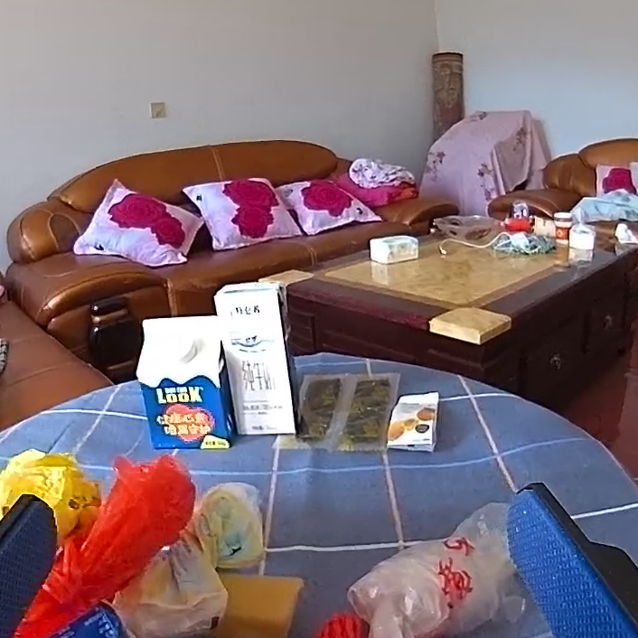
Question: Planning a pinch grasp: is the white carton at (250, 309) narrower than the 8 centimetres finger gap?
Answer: Yes.

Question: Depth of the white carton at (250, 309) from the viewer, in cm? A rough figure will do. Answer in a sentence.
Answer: The camera sees the white carton at (250, 309) at a depth of 45 centimetres.

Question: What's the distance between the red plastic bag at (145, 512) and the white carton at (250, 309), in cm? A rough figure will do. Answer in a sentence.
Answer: The distance from the red plastic bag at (145, 512) to the white carton at (250, 309) is 25 centimetres.

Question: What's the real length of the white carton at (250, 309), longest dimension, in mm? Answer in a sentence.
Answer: The estimate for the length of the white carton at (250, 309) is 133 millimetres.

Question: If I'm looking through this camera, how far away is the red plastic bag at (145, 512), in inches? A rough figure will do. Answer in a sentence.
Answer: Looking through the camera, the red plastic bag at (145, 512) is about 9 inches away.

